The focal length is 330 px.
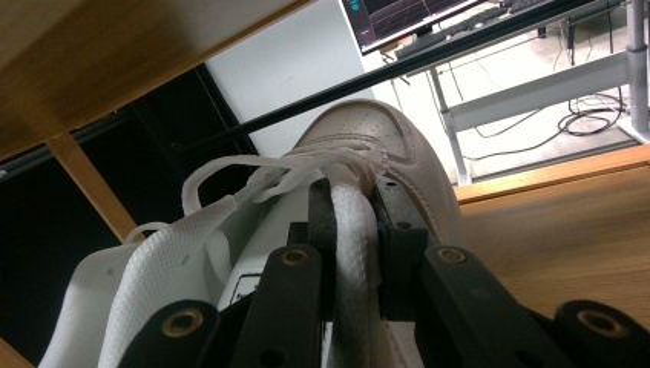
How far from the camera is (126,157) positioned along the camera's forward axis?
49.95 inches

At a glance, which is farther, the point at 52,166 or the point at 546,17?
the point at 52,166

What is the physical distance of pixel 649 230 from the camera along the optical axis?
0.575ft

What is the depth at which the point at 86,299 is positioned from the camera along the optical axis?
6.49 inches

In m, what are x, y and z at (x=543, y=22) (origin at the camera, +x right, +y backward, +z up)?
(0.557, -0.841, 0.410)

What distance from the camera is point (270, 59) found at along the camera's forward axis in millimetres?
1599

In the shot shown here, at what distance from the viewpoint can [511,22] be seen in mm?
846

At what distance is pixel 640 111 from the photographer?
1468 millimetres

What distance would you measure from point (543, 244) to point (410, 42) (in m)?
1.48

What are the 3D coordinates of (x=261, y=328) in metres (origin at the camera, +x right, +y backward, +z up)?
(-0.010, -0.055, -0.024)

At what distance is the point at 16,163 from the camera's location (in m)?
0.97

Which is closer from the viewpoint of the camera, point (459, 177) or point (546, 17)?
point (546, 17)

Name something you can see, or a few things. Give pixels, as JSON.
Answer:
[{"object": "white laces", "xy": [241, 161]}]

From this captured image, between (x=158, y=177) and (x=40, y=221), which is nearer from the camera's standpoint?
(x=40, y=221)

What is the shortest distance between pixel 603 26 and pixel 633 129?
23.29 inches

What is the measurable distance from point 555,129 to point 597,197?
1939 millimetres

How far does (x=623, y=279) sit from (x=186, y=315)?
0.20 m

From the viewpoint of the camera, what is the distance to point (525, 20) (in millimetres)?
843
